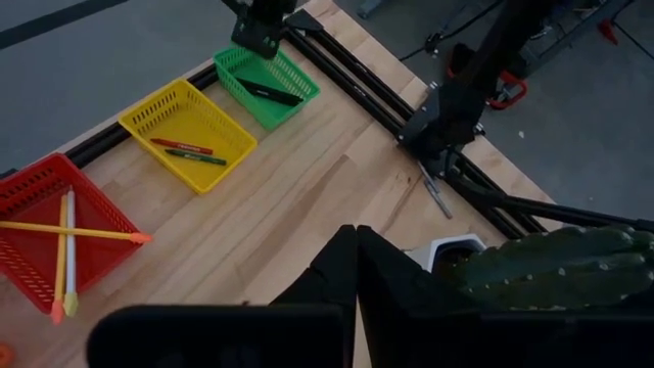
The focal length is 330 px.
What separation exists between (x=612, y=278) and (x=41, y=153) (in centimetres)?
155.1

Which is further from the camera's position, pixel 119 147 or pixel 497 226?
pixel 497 226

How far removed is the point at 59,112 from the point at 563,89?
10.672 feet

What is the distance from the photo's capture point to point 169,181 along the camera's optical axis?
47.7cm

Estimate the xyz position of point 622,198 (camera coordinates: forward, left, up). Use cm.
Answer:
(233.7, -209.9, -8.6)

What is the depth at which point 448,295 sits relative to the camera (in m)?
0.06

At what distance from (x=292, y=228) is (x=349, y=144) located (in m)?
0.20

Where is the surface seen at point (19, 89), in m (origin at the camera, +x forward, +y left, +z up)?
(1.220, 1.152, 0.363)

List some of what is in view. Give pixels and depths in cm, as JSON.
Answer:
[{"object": "red bin", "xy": [41, 194], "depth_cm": 40.0}, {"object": "yellow bin", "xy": [165, 110], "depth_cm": 49.2}]

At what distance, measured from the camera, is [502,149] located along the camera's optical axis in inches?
81.68

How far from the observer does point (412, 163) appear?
2.159 ft

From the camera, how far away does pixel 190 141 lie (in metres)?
0.51

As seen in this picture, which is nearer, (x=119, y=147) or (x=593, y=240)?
(x=593, y=240)

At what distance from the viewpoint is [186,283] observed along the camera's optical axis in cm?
43.6

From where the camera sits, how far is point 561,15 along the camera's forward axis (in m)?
2.41

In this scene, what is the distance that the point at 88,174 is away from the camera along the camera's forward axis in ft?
1.45

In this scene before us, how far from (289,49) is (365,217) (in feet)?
1.20

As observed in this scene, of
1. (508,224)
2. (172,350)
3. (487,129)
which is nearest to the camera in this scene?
(172,350)
